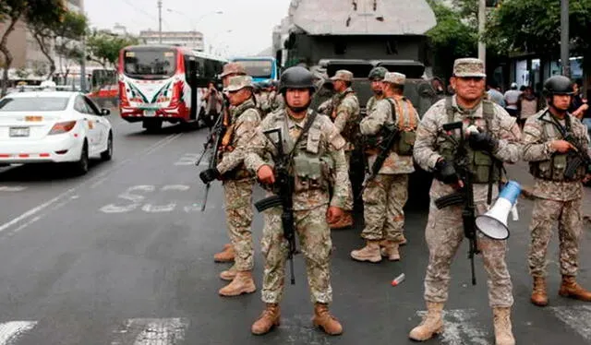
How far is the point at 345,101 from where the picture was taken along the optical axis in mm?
8336

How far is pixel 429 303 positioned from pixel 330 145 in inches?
52.2

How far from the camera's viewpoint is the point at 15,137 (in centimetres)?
1290

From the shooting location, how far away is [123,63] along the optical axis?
24781 millimetres

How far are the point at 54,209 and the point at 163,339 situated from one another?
576 centimetres

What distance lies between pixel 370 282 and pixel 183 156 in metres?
11.2

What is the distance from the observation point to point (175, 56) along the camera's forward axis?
81.2 feet

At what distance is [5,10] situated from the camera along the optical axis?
2764 cm

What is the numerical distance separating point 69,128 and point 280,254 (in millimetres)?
9188

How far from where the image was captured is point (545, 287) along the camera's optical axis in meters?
5.91

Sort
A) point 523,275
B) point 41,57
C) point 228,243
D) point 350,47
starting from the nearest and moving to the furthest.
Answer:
point 523,275 < point 228,243 < point 350,47 < point 41,57

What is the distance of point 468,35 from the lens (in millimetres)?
27078

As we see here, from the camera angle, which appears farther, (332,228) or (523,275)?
(332,228)

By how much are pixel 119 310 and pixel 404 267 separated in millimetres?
2807

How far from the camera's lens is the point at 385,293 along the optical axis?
620 cm

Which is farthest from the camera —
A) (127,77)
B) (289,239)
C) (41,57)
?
(41,57)

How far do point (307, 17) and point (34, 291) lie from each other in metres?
7.82

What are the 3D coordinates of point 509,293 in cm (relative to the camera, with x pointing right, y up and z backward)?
(145, -82, -493)

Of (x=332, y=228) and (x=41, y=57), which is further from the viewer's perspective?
(x=41, y=57)

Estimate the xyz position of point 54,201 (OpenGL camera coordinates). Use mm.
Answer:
(-3622, -436, -10906)

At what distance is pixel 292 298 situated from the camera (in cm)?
607

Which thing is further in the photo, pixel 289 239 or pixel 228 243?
pixel 228 243

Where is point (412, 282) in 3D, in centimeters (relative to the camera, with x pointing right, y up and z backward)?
(105, -100, -656)
